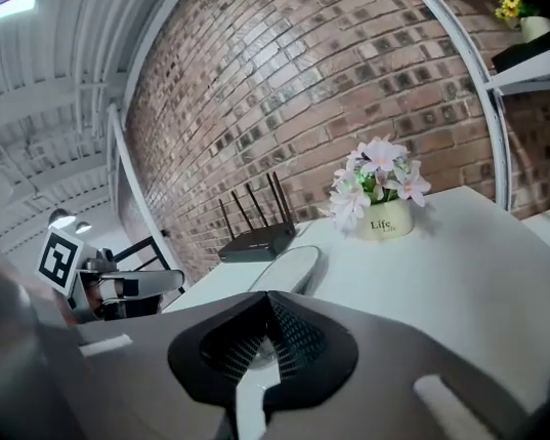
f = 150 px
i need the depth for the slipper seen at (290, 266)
~0.347 metres
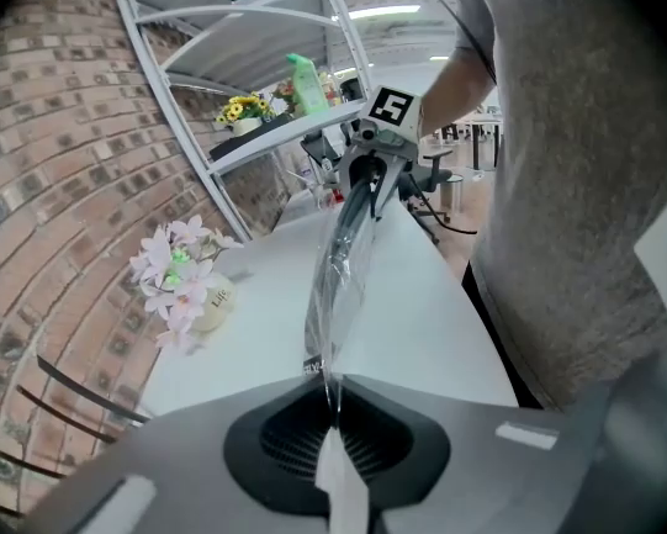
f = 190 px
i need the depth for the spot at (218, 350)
~0.267 metres
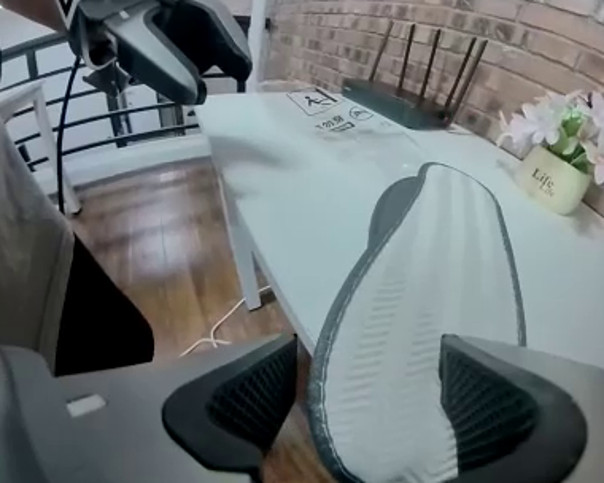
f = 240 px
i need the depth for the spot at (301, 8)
~0.977 metres
